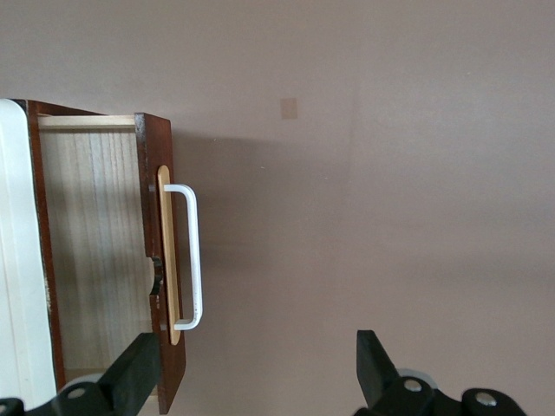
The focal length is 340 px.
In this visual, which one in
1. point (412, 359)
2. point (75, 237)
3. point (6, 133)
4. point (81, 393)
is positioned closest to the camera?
point (81, 393)

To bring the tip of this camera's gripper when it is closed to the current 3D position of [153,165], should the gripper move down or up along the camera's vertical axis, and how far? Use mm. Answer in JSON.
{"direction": "up", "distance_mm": 100}

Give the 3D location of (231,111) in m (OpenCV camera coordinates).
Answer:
(-0.071, -0.147, 0.487)

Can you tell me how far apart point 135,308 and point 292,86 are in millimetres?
367

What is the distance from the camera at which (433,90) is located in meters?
0.47

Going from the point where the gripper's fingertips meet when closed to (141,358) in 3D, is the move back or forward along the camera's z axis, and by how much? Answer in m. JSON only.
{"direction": "back", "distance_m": 0.035}

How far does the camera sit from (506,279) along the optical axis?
1.724 feet

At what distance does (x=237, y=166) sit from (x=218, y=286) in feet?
0.64

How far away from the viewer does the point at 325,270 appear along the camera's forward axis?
1.743 ft

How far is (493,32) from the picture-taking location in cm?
45.6

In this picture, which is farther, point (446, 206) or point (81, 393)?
point (446, 206)

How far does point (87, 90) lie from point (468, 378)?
2.483 feet

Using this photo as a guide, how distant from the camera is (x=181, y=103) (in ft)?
1.60

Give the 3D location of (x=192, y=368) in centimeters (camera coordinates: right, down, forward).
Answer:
(-15.0, 26.8, 57.5)

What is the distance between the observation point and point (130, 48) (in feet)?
1.55

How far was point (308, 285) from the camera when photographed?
0.54 metres

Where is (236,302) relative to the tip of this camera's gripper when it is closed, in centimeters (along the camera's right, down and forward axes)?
(-5.9, 9.3, 38.3)

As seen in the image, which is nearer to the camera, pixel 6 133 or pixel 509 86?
pixel 6 133

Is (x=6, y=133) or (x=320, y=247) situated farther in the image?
(x=320, y=247)

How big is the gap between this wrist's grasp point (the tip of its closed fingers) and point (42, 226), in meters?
0.27

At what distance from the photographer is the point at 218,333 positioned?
22.01 inches

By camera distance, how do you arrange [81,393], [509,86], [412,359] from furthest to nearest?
[412,359] → [509,86] → [81,393]

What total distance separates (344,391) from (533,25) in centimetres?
61.7

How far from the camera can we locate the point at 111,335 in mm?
426

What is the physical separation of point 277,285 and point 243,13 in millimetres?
402

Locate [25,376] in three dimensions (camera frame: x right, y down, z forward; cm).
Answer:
(-23.2, 14.9, 30.6)

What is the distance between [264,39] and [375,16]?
0.15 meters
